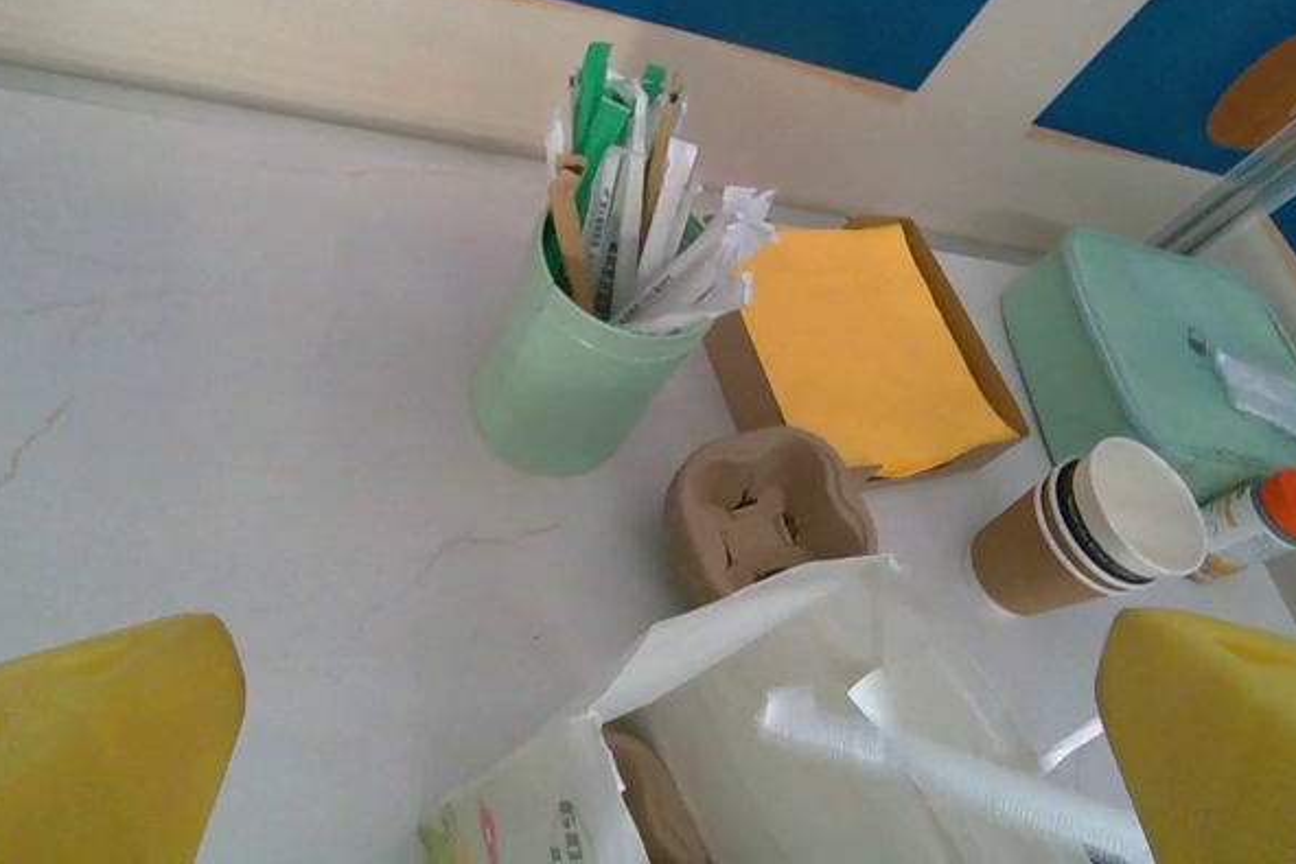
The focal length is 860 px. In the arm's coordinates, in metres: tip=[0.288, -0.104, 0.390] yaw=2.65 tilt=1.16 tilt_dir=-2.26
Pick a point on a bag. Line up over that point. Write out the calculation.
Bag: at (824, 624)
Going straight down, the gripper lands: below the picture
Error right in the picture ≈ 0.125 m
Error up in the picture ≈ 0.072 m
Picture right, in the arm's axes = (cos(yaw), sin(yaw)) = (cos(2.65), sin(2.65)) = (-0.882, 0.472)
Picture up, in the arm's axes = (-sin(yaw), cos(yaw)) = (-0.472, -0.882)
Move = error right × picture right + error up × picture up = 0.125 × (-0.882, 0.472) + 0.072 × (-0.472, -0.882) = (-0.144, -0.005) m
Target = tip + move = (0.288, -0.104) + (-0.144, -0.005) = (0.144, -0.109) m
Length of the move = √((-0.144)² + (-0.005)²) = 0.144 m
Lined up before moving (within 0.02 m)? 0.144 ≥ 0.02, so no
